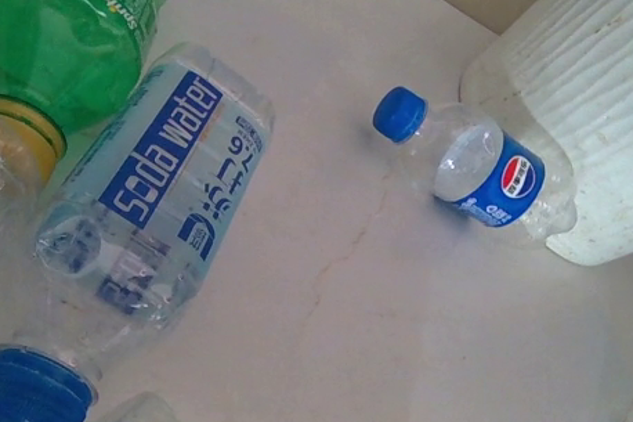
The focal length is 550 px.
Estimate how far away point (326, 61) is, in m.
0.370
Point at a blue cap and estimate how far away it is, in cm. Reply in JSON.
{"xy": [25, 397], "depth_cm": 14.4}
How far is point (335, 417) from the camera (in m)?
0.251
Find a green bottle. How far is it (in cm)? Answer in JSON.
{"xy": [69, 13], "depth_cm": 18.6}
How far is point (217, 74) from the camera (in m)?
0.213
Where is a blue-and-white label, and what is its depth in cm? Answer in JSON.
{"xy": [507, 193], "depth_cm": 34.4}
